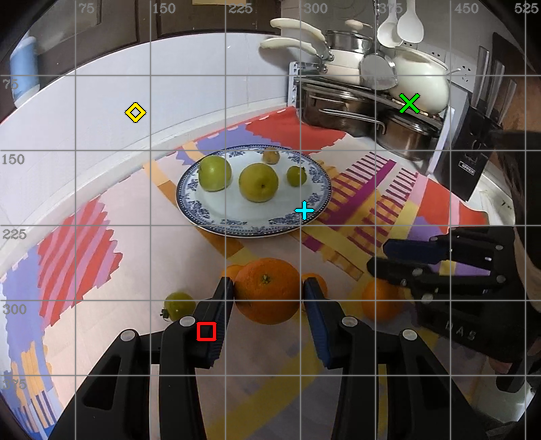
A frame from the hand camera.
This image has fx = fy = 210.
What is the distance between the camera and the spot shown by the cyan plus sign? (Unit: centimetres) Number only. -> 24.8
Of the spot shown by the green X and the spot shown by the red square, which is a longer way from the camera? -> spot shown by the green X
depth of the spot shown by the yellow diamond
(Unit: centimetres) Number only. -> 26.9
